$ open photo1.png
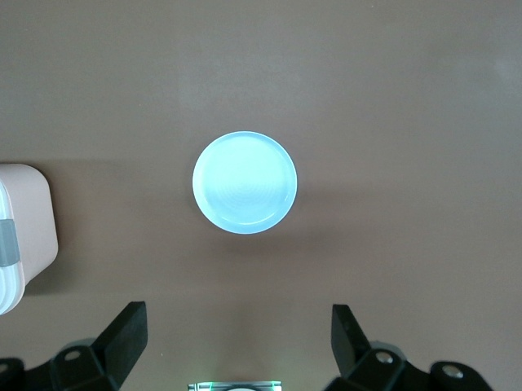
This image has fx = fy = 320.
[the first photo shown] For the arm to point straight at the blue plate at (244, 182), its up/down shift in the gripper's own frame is 3.7cm up.
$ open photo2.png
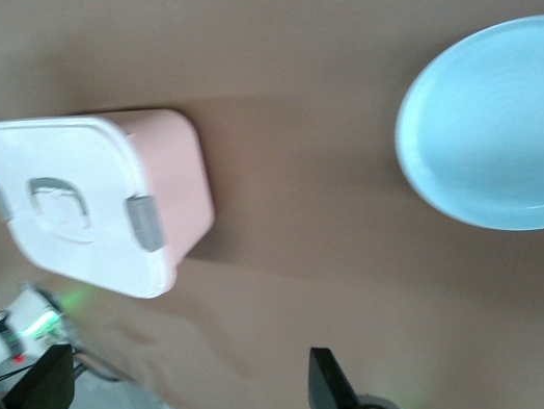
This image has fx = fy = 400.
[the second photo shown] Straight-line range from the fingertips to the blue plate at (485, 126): 34.3cm.
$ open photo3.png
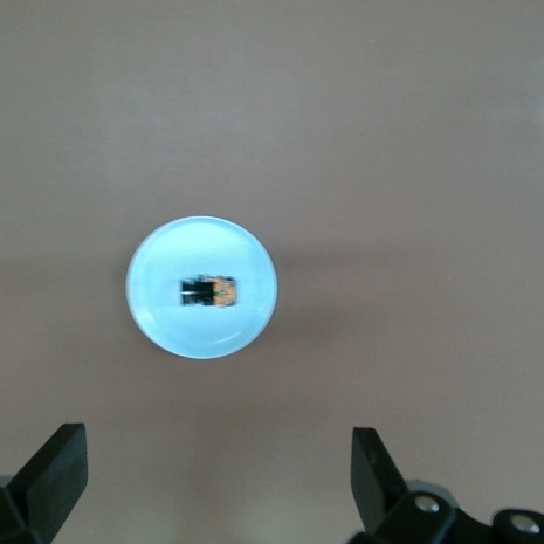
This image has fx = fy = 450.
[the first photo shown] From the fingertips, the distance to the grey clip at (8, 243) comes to 43.0cm.
